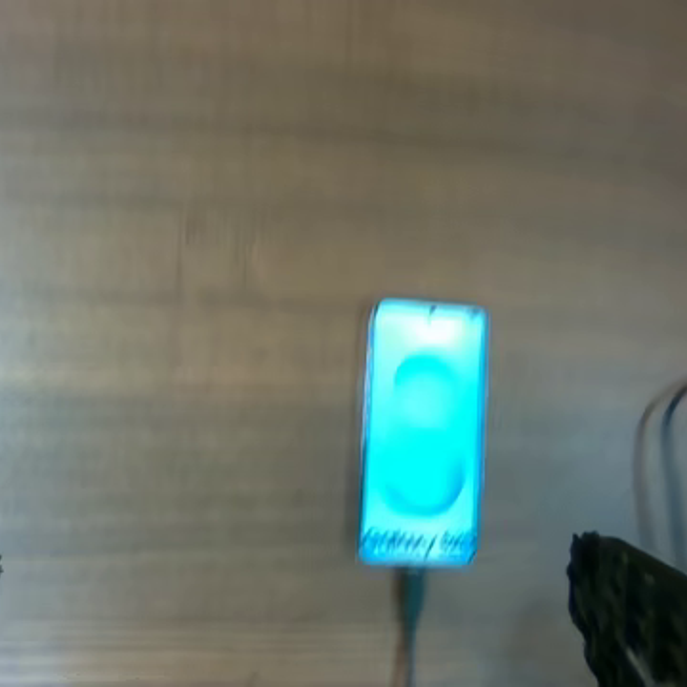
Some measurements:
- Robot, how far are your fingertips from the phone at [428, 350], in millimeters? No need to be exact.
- The Euclidean distance from the gripper fingertips to the phone is 275 millimeters.
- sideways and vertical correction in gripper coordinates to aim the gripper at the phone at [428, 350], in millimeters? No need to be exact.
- In the end effector's frame, pointing the fingers straight at the phone at [428, 350] calls for a shift of 77 millimeters right and 88 millimeters down.
